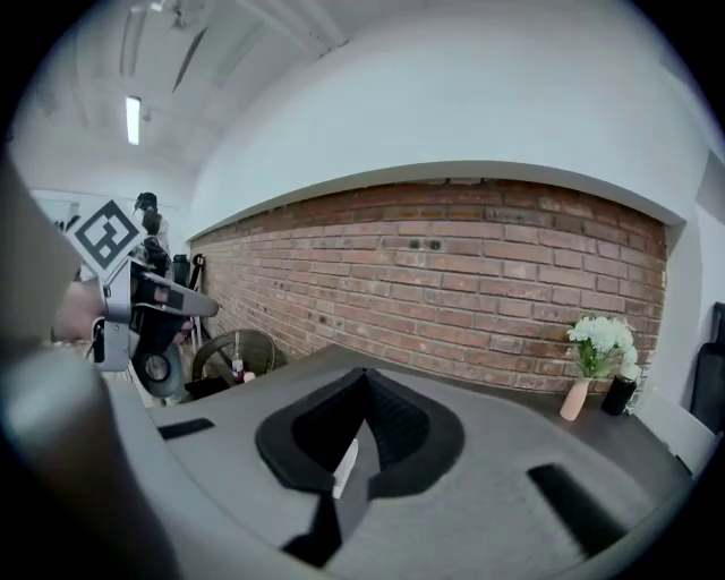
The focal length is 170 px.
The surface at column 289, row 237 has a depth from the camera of thirty-five inches.
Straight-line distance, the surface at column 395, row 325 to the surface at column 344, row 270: twelve inches.
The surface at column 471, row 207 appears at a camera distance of nineteen inches.
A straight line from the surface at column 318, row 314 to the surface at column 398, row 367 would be seventeen inches long.
